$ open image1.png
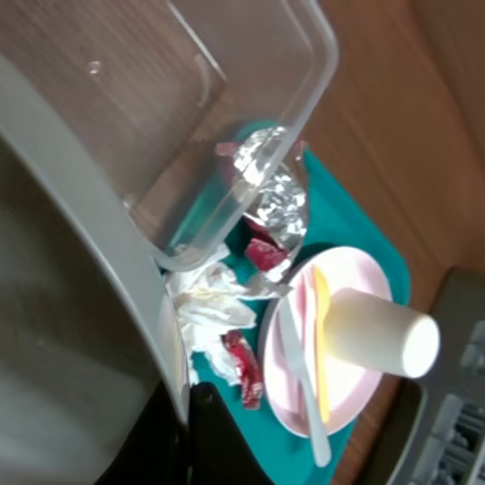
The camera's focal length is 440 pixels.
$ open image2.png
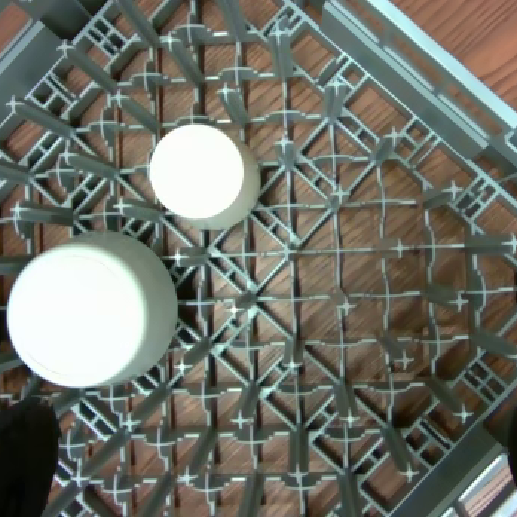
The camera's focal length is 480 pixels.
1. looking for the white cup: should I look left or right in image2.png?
left
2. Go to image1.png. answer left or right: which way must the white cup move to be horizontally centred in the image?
left
